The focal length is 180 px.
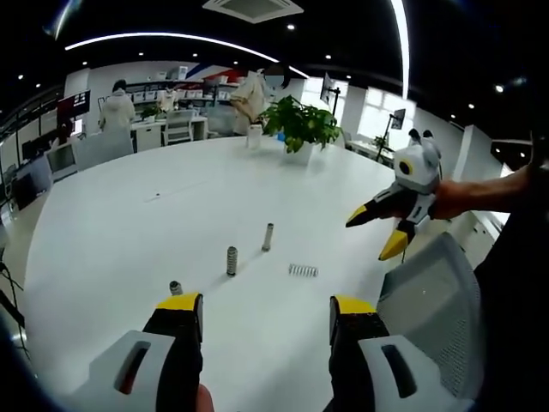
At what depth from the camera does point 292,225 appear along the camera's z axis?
0.431 m

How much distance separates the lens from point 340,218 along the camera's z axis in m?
0.495

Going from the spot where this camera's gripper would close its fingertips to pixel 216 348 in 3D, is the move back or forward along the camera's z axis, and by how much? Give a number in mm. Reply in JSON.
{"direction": "forward", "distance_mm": 60}

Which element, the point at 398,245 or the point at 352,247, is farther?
the point at 352,247

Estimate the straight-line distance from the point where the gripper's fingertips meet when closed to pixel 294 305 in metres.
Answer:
0.161

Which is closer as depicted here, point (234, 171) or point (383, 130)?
point (234, 171)

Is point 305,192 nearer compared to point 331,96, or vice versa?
point 305,192

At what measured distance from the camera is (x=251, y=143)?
3.248 ft

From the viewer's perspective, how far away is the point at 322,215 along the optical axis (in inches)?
19.53

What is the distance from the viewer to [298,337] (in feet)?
0.675

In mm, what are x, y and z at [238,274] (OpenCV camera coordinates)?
(-53, 100, 288)

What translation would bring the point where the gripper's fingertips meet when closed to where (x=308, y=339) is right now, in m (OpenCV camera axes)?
(0.049, 0.114, 0.088)

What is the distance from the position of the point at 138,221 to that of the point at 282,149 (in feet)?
3.208

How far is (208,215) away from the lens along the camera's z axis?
410 mm

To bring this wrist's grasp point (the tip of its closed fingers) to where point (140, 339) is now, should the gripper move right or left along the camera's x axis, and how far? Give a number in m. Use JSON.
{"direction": "left", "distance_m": 0.052}

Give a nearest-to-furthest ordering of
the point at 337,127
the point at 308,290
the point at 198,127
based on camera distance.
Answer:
the point at 308,290 < the point at 337,127 < the point at 198,127

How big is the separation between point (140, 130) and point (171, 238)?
9.142ft

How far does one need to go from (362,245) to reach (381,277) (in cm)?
10.4

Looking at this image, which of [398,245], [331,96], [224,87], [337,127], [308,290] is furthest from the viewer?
[224,87]

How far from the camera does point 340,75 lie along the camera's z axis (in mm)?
4113

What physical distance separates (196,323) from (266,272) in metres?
0.237

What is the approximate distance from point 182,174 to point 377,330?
0.672 metres

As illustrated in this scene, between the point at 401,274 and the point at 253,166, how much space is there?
65.4 centimetres

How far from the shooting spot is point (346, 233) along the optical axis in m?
0.437

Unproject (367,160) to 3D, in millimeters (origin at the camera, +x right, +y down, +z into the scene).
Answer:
(922, -505, 1489)

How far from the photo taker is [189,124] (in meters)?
2.582

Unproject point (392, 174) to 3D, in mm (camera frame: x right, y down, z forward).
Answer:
(1038, -337, 1262)
